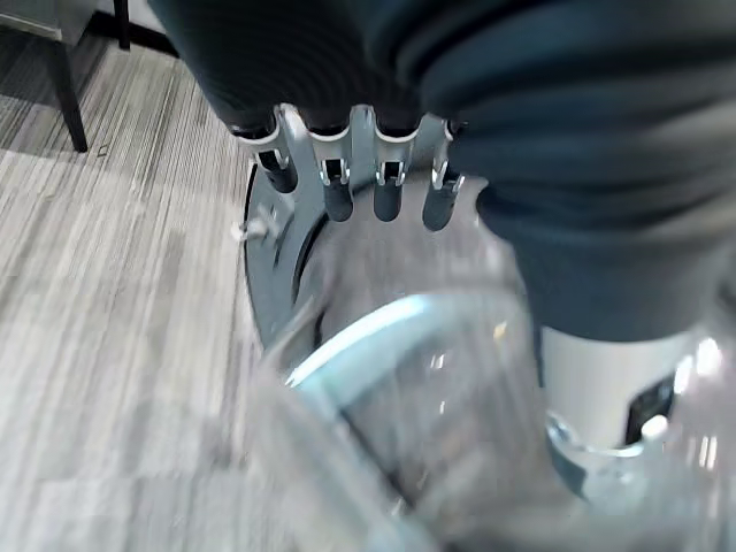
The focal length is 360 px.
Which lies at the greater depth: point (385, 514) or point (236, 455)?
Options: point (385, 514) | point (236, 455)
point (236, 455)
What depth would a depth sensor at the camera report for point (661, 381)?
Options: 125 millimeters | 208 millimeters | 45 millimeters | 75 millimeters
75 millimeters
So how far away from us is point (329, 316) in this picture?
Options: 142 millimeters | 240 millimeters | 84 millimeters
240 millimeters
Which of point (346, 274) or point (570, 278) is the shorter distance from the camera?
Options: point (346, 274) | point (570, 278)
point (570, 278)
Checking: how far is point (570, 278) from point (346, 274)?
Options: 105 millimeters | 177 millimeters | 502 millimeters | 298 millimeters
177 millimeters
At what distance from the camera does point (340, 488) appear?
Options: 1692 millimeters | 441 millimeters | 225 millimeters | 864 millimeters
225 millimeters
